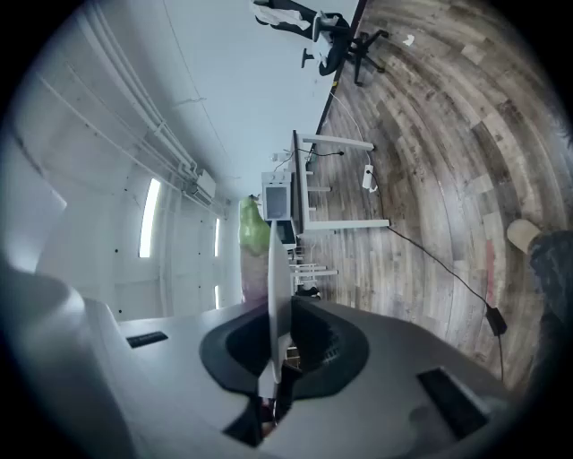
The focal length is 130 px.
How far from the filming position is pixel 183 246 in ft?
10.139

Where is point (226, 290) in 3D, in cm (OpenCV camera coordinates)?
(-237.0, 249.9, 467.3)

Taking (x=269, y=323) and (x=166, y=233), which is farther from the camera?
(x=166, y=233)

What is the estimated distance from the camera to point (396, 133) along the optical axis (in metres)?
0.738

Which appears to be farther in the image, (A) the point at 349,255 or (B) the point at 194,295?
(B) the point at 194,295

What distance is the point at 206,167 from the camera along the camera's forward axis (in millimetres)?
3293

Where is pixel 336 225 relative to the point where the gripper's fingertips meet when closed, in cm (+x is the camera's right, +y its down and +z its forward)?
(33.8, -5.8, 78.4)

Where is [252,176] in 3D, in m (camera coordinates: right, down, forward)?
(-1.100, -1.550, 3.983)

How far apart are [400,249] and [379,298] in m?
0.523

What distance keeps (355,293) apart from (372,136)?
1682mm

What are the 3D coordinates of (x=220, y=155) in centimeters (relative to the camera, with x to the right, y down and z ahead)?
(-165.0, -174.4, 292.6)

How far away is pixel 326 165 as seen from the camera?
88.51 inches

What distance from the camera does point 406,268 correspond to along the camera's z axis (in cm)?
75.7

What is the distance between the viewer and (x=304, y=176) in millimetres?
906

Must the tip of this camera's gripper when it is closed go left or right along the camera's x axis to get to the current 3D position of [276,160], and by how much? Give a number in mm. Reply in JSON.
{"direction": "left", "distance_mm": 90}

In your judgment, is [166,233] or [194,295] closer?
[166,233]

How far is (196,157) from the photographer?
9.330 feet

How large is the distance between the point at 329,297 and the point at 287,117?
333.0 cm

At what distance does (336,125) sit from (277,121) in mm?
1109

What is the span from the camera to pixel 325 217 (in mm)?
2431

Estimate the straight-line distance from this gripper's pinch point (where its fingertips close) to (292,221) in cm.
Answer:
106.3

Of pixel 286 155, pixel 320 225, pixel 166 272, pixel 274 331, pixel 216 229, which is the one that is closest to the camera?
pixel 274 331

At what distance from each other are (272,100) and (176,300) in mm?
4701

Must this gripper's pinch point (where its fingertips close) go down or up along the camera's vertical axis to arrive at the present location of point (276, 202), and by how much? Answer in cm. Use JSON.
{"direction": "up", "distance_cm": 26.1}

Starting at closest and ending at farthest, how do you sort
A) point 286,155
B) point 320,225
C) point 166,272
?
point 320,225, point 286,155, point 166,272

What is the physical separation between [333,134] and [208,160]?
3.044 metres

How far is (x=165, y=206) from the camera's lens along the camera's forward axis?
94.70 inches
